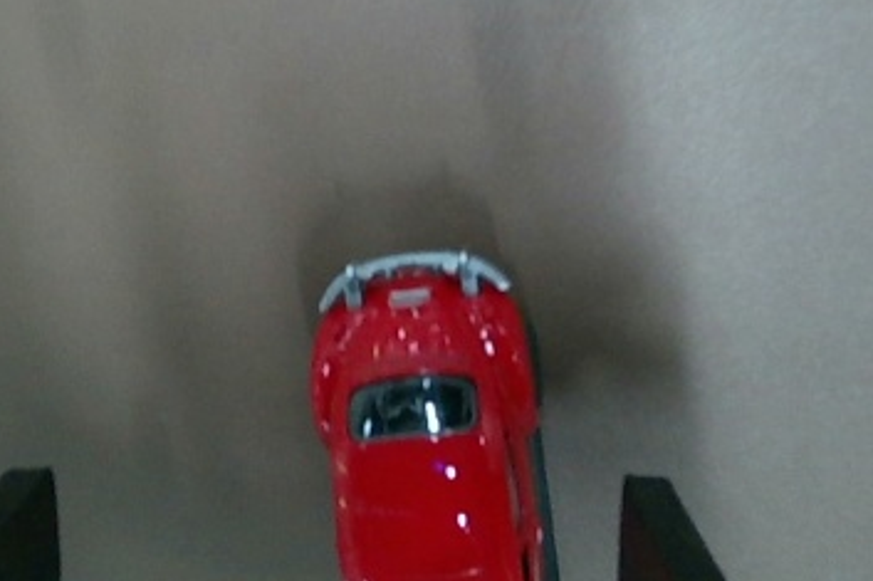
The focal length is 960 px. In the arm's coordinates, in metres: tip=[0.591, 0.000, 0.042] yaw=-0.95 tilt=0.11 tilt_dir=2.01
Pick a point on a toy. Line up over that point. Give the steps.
Toy: pixel (424, 377)
Going straight down, the gripper lands at: (348, 500)
Gap right in the image ~ 0.013 m
Gap up in the image ~ 0.022 m
Image right, in the arm's axes = (cos(yaw), sin(yaw)) = (cos(-0.95), sin(-0.95)) = (0.582, -0.813)
Image up, in the arm's axes = (-sin(yaw), cos(yaw)) = (0.813, 0.582)
Move = gap right * image right + gap up * image up = 0.013 * (0.582, -0.813) + 0.022 * (0.813, 0.582) = (0.025, 0.002) m
Goal = tip + move = (0.591, 0.000) + (0.025, 0.002) = (0.616, 0.002) m
Distance to move = sqrt(0.025**2 + 0.002**2) = 0.025 m
Lined up before moving (within 0.02 m)? 0.025 >= 0.02, so no
